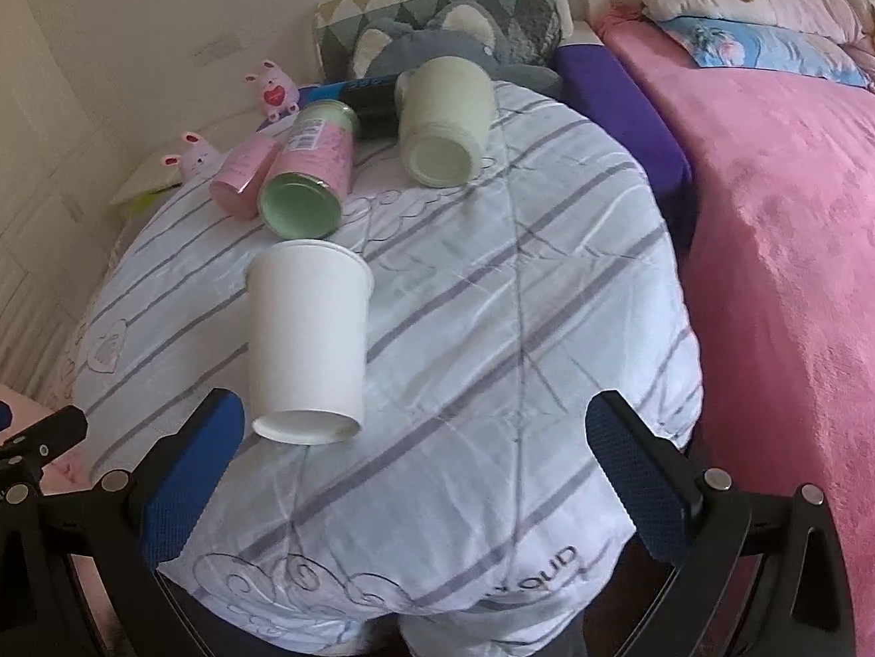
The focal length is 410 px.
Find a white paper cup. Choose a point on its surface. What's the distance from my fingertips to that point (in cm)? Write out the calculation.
Where the fingertips would meet: at (415, 391), depth ≈ 12.9 cm
White paper cup: at (309, 340), depth ≈ 17.8 cm
Forward = object depth - fingertip depth = 17.8 - 12.9 = 4.9 cm
Right of the fingertips ≈ -4.7 cm
Down from the fingertips ≈ -0.9 cm
Straight-line distance = √(forward² + right² + down²) = √(4.9² + (-4.7)² + (-0.9)²) = 6.8 cm
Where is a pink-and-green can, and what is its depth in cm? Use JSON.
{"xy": [305, 175], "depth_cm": 28.2}
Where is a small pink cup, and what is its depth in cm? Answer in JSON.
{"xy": [243, 175], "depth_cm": 34.6}
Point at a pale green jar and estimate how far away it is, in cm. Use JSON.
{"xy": [442, 123], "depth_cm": 28.0}
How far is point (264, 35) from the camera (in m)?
1.18
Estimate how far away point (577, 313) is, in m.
0.21
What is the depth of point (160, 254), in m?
0.39
